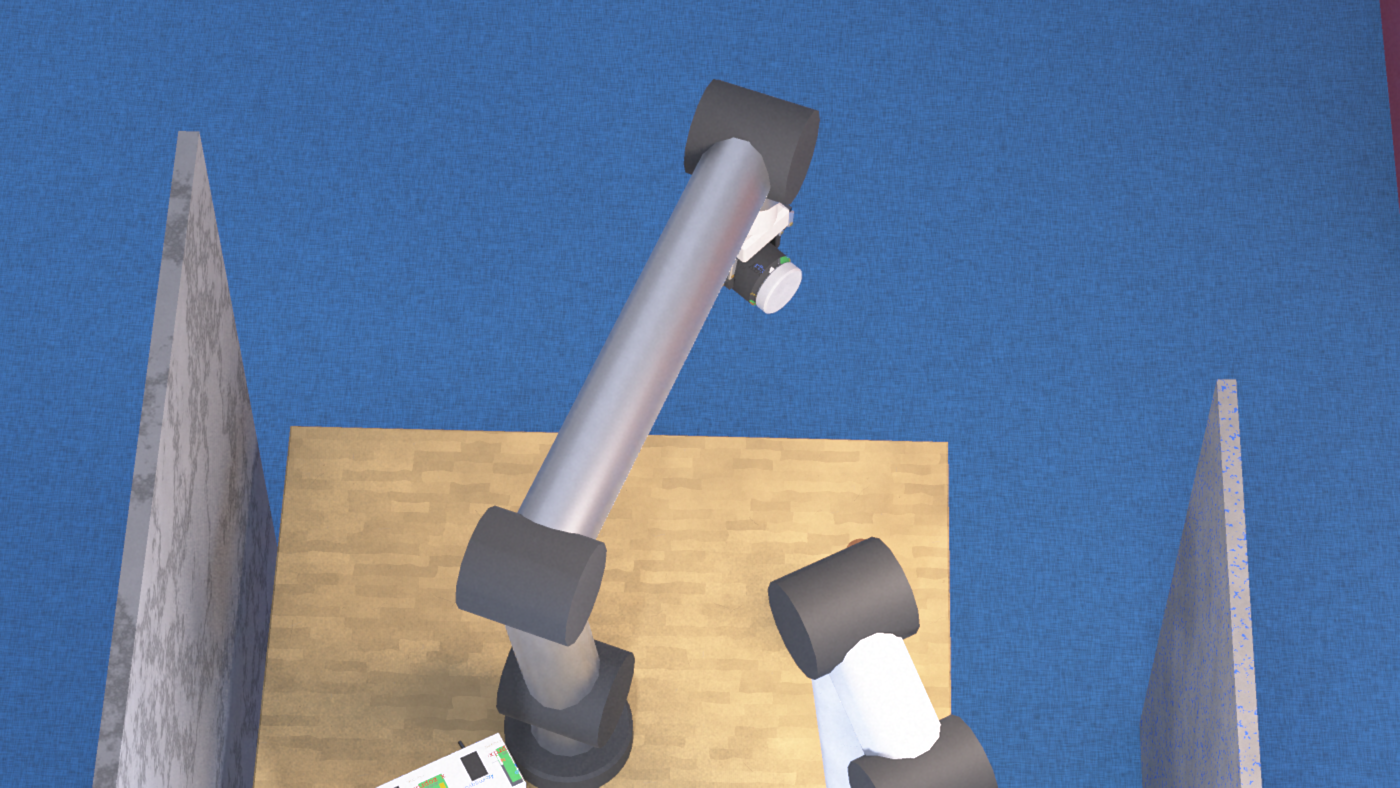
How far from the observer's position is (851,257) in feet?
15.772

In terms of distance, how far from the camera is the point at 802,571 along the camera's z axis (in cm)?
323.7

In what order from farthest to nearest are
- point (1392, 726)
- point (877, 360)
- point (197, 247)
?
point (877, 360), point (1392, 726), point (197, 247)

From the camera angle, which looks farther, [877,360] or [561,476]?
[877,360]

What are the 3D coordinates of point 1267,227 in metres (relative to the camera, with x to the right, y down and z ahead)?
(0.757, -0.222, 4.835)

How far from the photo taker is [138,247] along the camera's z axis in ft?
15.790

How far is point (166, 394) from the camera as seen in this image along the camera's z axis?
3.311 m

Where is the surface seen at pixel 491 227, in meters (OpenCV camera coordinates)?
(-0.278, -0.222, 4.832)

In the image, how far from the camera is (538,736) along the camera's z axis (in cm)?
362.9

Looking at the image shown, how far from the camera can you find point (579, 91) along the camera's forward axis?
4.956 meters

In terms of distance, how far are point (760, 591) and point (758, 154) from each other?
49.1 cm

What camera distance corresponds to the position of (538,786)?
3.649 meters

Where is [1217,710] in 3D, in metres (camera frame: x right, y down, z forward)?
(0.530, 0.324, 3.716)

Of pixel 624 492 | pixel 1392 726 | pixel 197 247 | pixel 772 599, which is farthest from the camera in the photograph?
pixel 1392 726

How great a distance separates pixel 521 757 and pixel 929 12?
1.731m

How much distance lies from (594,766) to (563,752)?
34 mm

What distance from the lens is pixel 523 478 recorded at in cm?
385.4

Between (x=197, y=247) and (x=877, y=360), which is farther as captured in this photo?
(x=877, y=360)

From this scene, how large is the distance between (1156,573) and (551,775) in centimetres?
118.0

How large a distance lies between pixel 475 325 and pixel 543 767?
121.7 cm

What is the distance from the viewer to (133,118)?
16.170 feet

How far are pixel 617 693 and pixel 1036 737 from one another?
99.1cm
